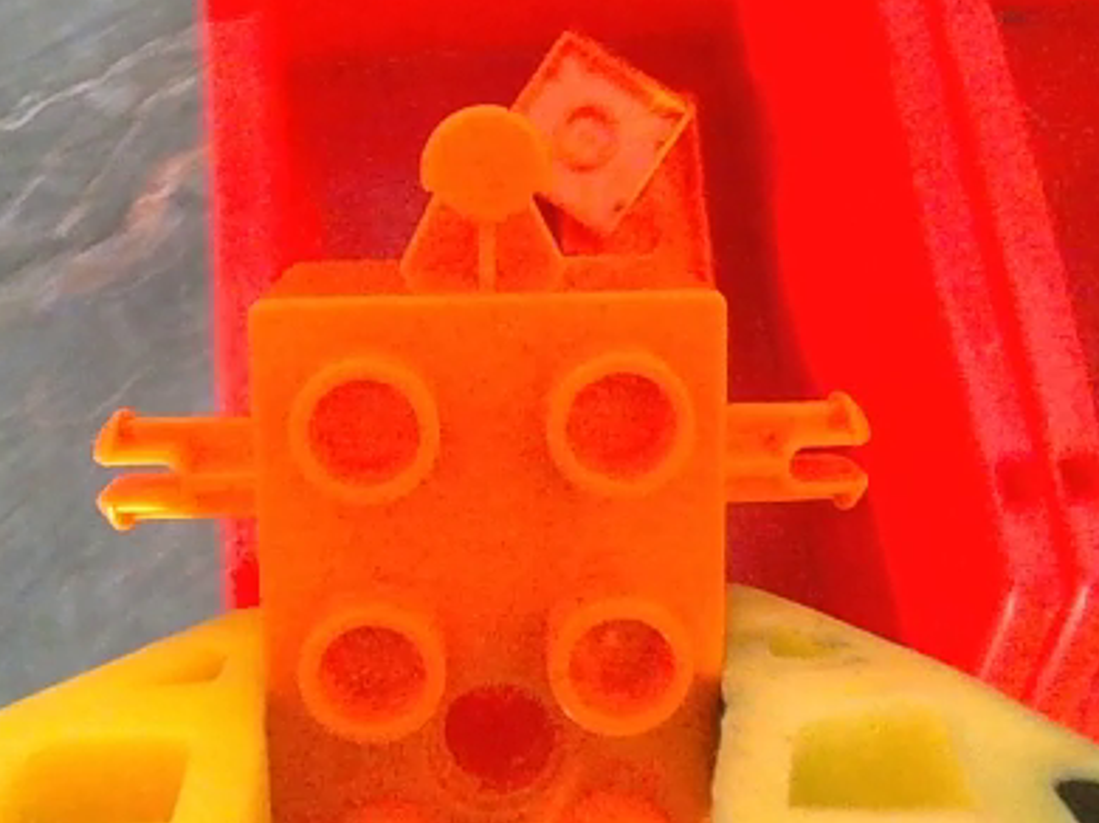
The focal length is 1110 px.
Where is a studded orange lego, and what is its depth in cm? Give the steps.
Position in the image: (491, 452)
Edge pixels: (254, 313), (706, 816)
Span in the image = sqrt((706 - 254)^2 + (816 - 313)^2) = 676 px
Real span: about 4.0 cm
Depth = focal length * real span / span in the image = 1110 * 4.0 / 676 = 6.6 cm
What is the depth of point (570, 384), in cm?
7.1
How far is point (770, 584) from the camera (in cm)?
23.0
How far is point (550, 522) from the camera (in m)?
0.07
